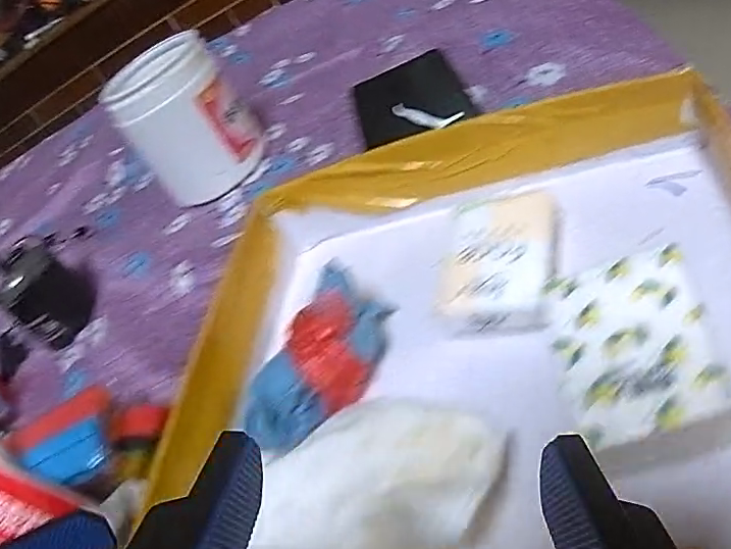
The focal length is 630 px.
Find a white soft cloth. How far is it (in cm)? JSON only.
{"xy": [399, 499], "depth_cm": 19.1}
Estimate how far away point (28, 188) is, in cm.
67.0
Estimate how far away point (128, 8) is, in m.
1.116
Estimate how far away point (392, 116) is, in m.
0.406
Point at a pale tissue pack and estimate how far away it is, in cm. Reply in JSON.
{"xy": [501, 255], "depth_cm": 25.0}
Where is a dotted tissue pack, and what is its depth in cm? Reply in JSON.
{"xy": [646, 357], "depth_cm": 18.6}
